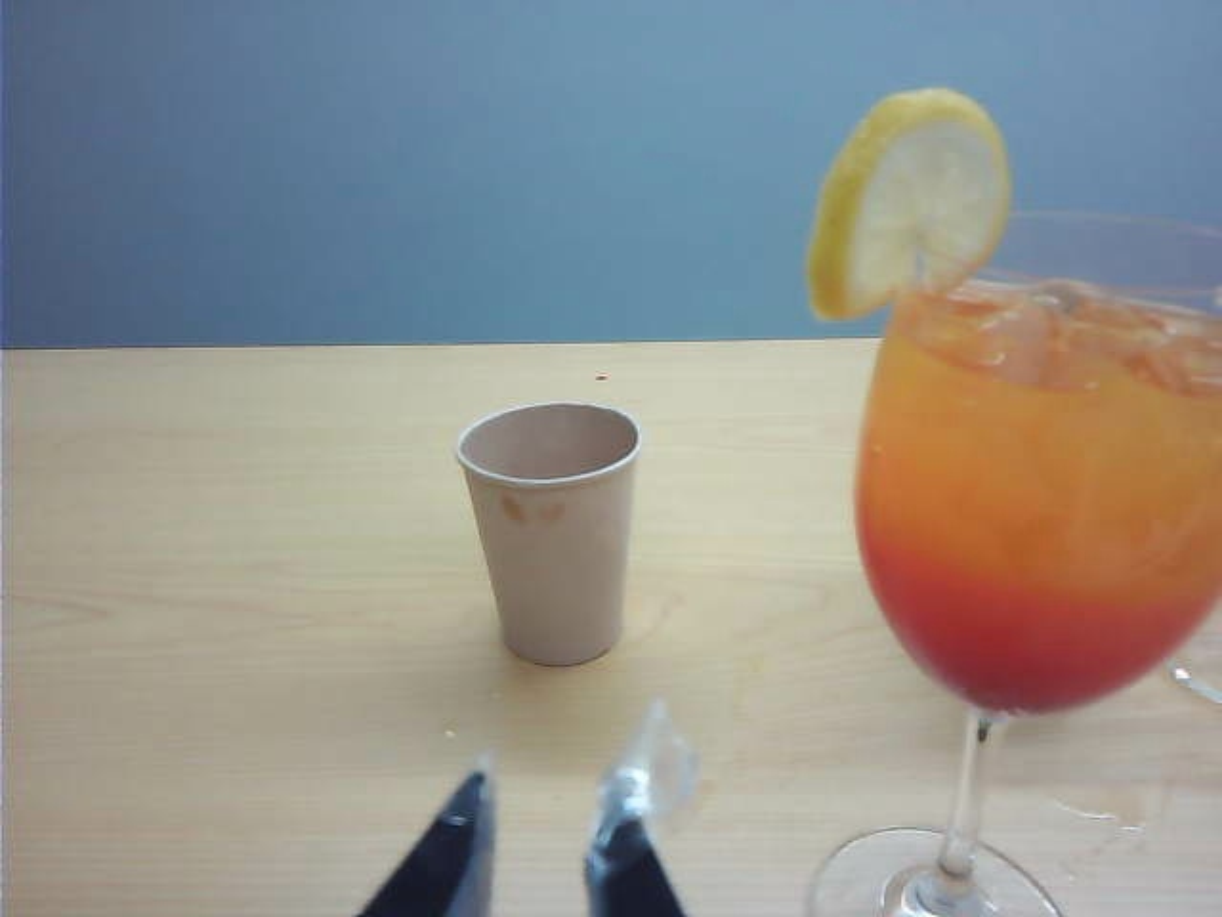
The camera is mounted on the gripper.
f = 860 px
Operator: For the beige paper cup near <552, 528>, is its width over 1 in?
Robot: Yes
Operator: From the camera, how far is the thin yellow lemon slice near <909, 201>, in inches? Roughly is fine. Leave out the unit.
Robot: 7
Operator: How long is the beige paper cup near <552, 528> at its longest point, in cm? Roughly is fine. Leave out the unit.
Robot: 11
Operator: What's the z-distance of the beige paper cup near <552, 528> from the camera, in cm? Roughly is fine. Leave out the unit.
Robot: 32
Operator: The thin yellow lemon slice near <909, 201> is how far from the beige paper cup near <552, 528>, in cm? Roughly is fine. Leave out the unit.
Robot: 19
